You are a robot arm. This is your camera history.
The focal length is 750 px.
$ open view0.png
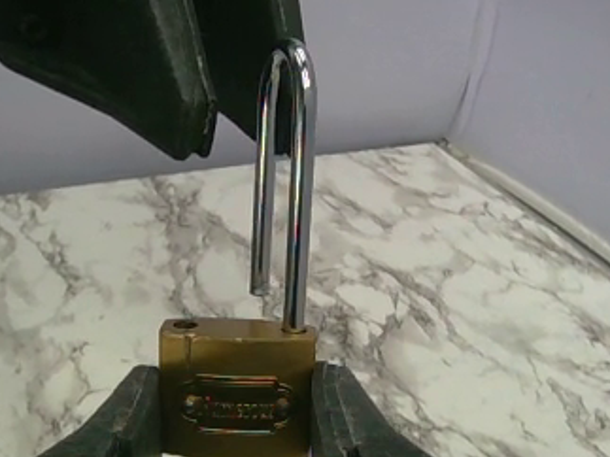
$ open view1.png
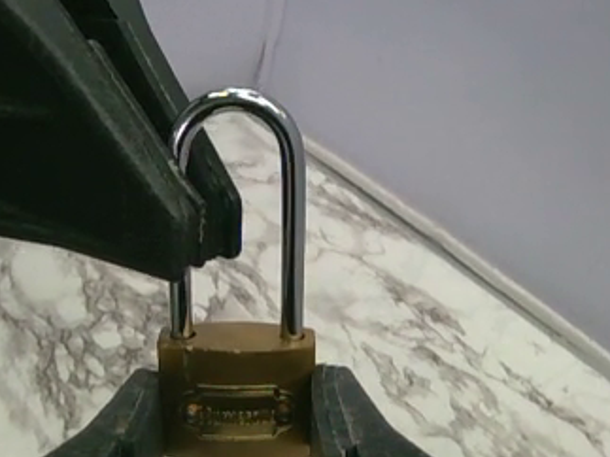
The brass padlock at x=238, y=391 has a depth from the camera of 0.137 m.
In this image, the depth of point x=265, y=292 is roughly 0.652 m.
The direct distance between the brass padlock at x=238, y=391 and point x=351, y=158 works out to 0.754 m.
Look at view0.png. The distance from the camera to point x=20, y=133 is 0.733 m.
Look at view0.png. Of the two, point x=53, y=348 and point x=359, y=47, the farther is point x=359, y=47.
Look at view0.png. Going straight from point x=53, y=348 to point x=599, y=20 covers 0.591 m.
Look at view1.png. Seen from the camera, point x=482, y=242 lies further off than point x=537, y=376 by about 0.137 m.
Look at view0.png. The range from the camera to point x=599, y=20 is 0.747 m.
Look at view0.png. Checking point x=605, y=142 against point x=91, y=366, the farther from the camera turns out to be point x=605, y=142.
